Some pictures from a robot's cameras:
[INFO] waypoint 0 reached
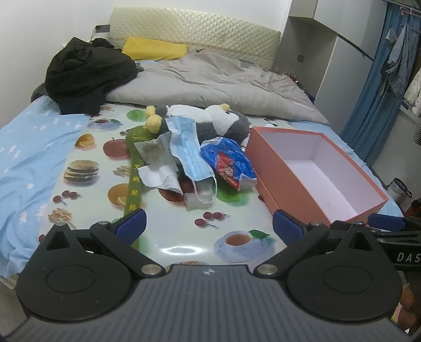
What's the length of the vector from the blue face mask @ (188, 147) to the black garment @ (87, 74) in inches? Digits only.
22.0
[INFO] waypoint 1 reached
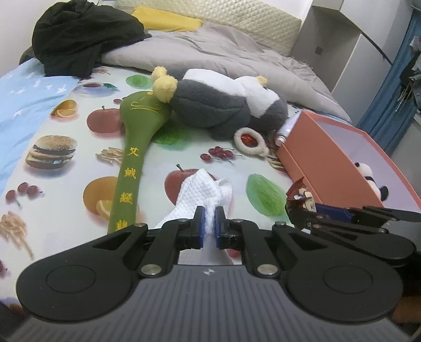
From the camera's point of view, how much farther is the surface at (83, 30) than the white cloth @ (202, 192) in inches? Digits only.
9.0
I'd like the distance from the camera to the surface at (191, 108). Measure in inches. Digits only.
12.8
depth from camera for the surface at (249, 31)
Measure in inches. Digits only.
61.9
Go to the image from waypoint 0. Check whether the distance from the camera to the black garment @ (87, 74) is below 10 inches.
no
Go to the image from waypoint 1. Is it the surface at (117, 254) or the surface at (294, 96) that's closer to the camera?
surface at (117, 254)
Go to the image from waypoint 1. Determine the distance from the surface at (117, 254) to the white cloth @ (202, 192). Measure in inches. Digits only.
4.6
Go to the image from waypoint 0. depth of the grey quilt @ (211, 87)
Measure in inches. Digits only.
33.9
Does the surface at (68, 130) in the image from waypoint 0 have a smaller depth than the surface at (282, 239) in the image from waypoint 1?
no
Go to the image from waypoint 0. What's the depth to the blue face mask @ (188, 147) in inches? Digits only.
18.8
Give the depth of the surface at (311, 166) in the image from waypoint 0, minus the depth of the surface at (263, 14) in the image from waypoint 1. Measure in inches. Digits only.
-31.6
